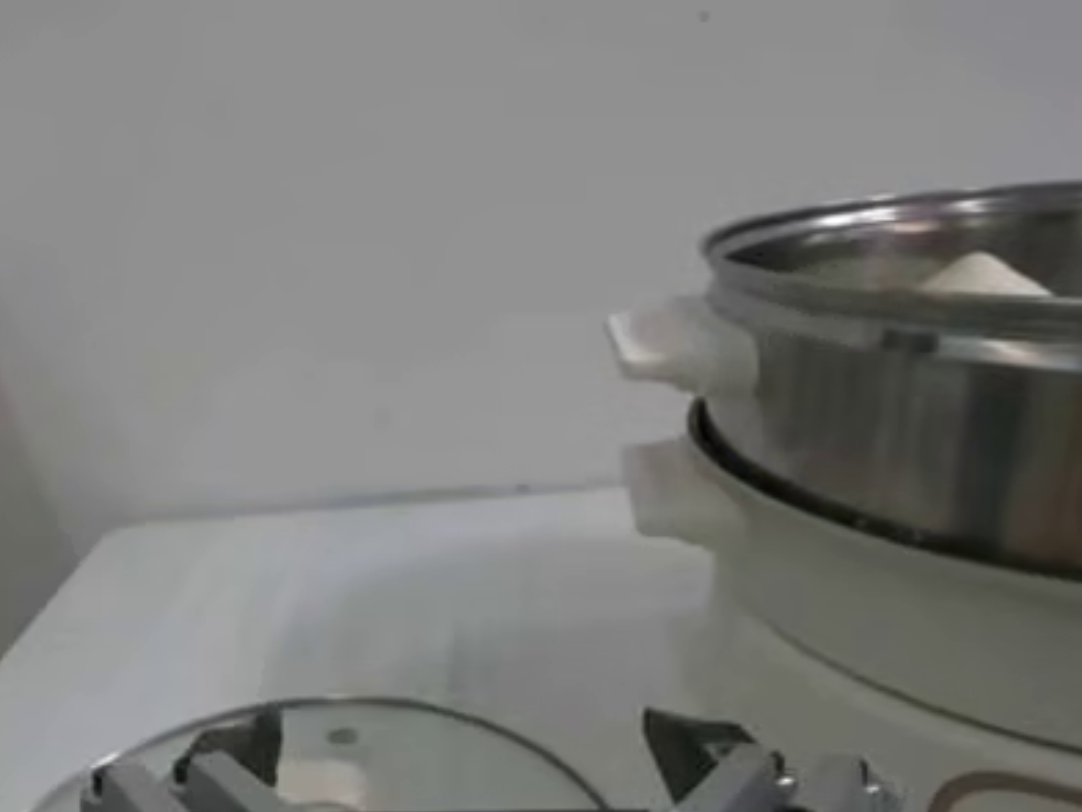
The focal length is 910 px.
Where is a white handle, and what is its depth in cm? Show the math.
Position in the image: (681, 345)
Edge pixels: (612, 345), (755, 345)
Span in the image = 755 - 612 = 143 px
True span: about 5.1 cm
Distance = focal length * true span / span in the image = 910 * 5.1 / 143 = 32.5 cm
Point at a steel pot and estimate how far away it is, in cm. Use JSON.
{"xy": [1044, 433], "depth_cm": 22.7}
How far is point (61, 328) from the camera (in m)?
0.68
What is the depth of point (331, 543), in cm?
65.7
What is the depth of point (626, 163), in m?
0.62
